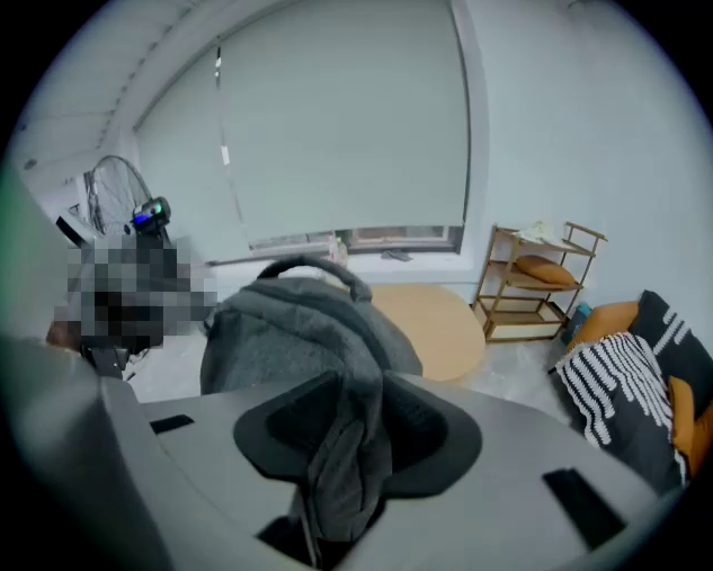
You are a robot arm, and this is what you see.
In this image, the depth of pixel column 330, row 204 is roughly 1.3 m.
Pixel column 312, row 208 lies at roughly 1.3 m from the camera.
From where the picture was taken, pixel column 256, row 262 is about 1.6 m away.
The camera is separated from pixel column 301, row 221 by 1.4 m.
Seen from the camera, pixel column 383, row 220 lies at a depth of 1.3 m.
In the comparison between pixel column 466, row 194 and pixel column 403, row 326, the closer to the camera is pixel column 403, row 326.
Between pixel column 383, row 220 and pixel column 330, row 204, the distance is 0.4 m.
Pixel column 466, row 194 and pixel column 256, row 262 sit about 2.0 m from each other.
